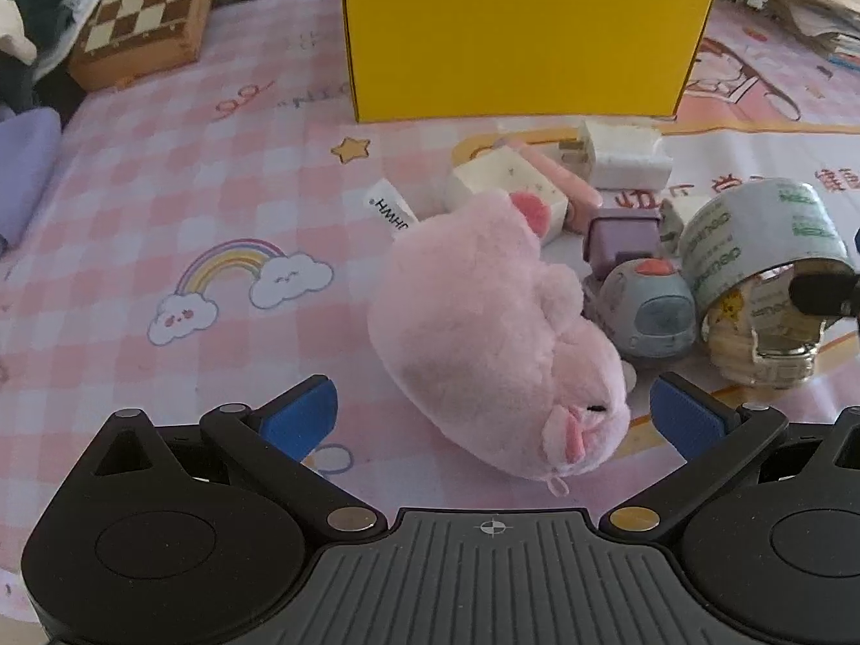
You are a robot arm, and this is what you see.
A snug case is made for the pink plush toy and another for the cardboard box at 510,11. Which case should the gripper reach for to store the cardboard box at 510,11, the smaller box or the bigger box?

The bigger box.

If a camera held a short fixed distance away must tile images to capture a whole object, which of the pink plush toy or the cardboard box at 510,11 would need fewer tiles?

The pink plush toy.

